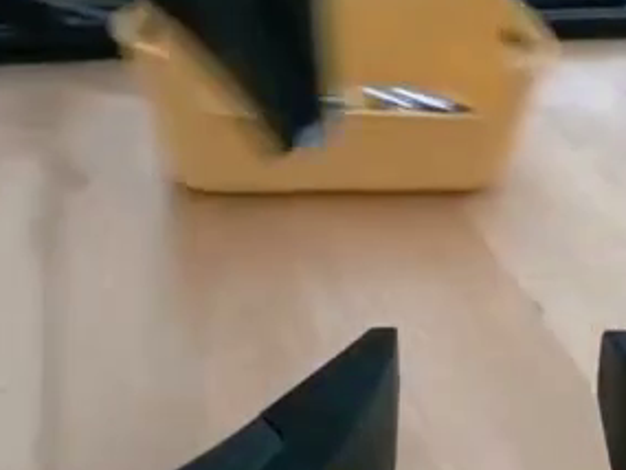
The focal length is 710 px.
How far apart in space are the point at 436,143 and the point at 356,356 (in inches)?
10.53

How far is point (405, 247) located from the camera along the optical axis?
1.108 feet

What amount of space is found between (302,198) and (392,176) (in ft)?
0.156

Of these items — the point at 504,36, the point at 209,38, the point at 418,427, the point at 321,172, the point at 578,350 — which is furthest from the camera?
the point at 504,36

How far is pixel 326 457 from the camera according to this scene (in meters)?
0.066

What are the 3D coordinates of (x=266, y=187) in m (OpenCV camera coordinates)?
(-0.021, -0.023, 0.362)

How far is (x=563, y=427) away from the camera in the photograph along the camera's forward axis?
248 mm

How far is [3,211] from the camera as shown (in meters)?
0.358

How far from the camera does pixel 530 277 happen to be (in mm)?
319

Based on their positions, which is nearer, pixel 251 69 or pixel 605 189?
pixel 251 69

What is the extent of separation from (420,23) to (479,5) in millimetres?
40

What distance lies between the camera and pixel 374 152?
0.350 metres

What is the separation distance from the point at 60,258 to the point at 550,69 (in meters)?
0.373

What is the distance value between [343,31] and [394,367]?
373mm

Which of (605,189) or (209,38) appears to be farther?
(605,189)

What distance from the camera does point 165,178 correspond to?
15.12 inches

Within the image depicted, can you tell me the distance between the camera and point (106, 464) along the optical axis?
242mm

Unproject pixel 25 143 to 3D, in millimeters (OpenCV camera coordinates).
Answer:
(-150, -49, 411)

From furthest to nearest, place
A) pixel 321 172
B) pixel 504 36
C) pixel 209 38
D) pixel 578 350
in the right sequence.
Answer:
pixel 504 36, pixel 321 172, pixel 578 350, pixel 209 38

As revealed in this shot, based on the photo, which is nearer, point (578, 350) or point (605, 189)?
point (578, 350)

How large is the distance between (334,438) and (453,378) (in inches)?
8.20

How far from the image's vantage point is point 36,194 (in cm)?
37.1

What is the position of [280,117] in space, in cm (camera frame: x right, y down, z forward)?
(-0.8, -3.3, 20.7)
